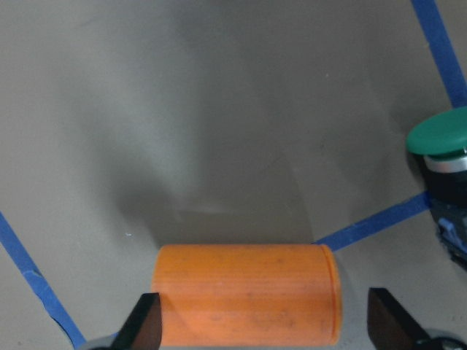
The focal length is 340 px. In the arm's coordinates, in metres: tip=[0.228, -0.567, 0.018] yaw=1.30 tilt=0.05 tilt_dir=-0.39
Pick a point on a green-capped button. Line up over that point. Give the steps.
Green-capped button: at (441, 135)
Where the gripper would land: (261, 297)
Gap right in the image ~ 0.078 m
Gap up in the image ~ 0.075 m
Image right, in the arm's axes = (cos(yaw), sin(yaw)) = (cos(1.30), sin(1.30)) = (0.267, 0.964)
Image up, in the arm's axes = (-sin(yaw), cos(yaw)) = (-0.964, 0.267)
Move = gap right * image right + gap up * image up = 0.078 * (0.267, 0.964) + 0.075 * (-0.964, 0.267) = (-0.051, 0.095) m
Goal = tip + move = (0.228, -0.567) + (-0.051, 0.095) = (0.177, -0.472) m
Distance to move = sqrt((-0.051)**2 + 0.095**2) = 0.108 m
Lined up to begin with (within 0.02 m)? 0.108 >= 0.02, so no
